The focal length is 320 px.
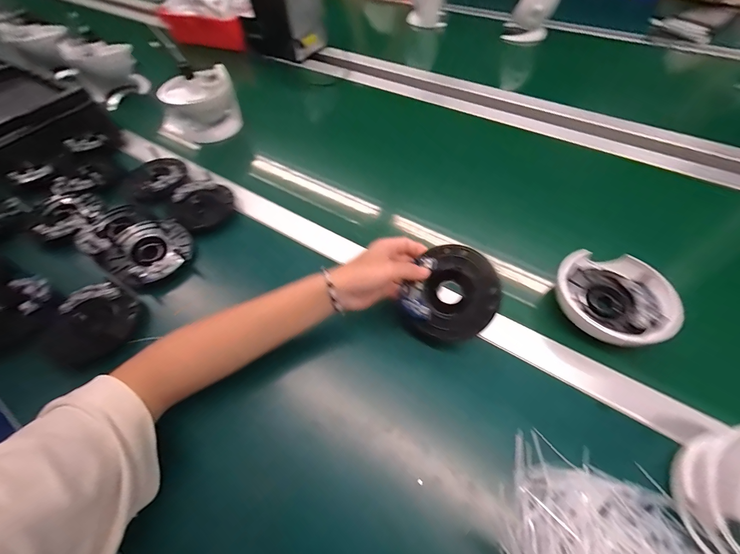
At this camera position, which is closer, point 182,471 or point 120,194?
point 182,471

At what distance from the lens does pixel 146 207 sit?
19.91 inches

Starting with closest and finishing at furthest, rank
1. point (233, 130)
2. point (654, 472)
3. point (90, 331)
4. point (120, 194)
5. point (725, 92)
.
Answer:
1. point (654, 472)
2. point (90, 331)
3. point (120, 194)
4. point (233, 130)
5. point (725, 92)

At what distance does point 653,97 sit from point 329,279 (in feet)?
3.813

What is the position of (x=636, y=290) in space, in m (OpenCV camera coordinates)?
(0.312, 0.015, 0.375)

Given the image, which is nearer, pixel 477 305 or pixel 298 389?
pixel 477 305

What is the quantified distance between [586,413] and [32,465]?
0.451 metres

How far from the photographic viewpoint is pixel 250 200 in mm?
511

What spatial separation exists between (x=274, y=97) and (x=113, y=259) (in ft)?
2.206

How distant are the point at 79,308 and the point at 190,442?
22.4cm

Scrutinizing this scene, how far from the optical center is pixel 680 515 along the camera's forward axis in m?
0.269

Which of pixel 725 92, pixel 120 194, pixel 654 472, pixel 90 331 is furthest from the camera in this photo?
pixel 725 92

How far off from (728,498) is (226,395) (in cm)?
43.8

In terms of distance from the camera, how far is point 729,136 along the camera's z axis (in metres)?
0.881

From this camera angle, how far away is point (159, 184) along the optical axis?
516 mm

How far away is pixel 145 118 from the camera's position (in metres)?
0.765

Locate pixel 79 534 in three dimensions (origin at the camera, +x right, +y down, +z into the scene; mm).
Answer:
(-184, 164, 203)

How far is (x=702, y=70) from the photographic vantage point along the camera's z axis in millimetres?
840

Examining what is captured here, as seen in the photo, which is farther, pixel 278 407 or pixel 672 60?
pixel 672 60

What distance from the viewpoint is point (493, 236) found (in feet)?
3.335

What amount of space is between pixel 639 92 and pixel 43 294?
1.409 meters

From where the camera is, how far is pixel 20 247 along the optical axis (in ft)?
1.524

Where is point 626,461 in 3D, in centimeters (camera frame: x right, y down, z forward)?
(24.2, 17.4, 30.1)
